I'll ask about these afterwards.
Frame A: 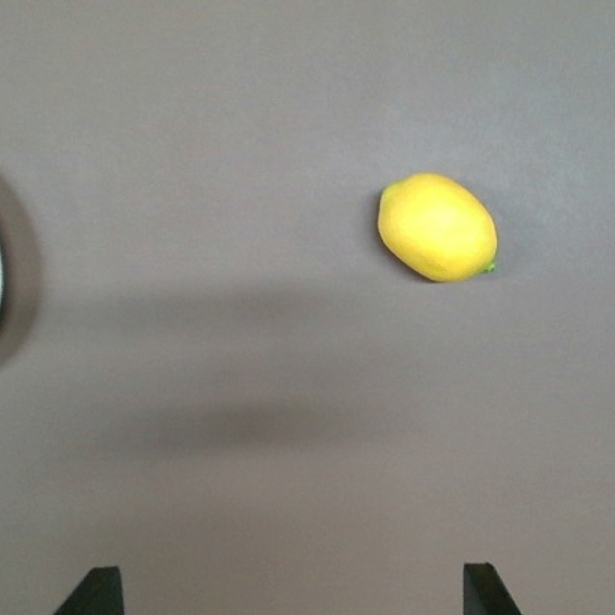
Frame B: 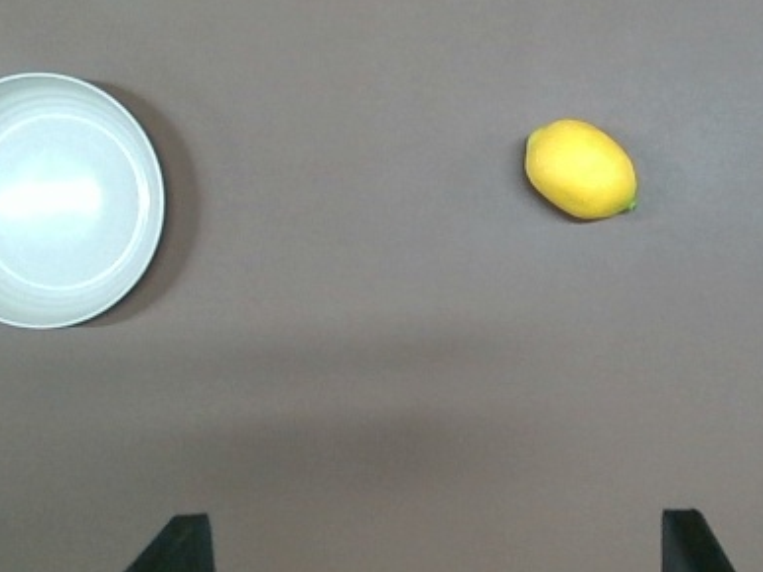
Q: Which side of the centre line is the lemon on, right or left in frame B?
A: Right
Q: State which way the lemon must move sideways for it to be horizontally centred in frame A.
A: Left
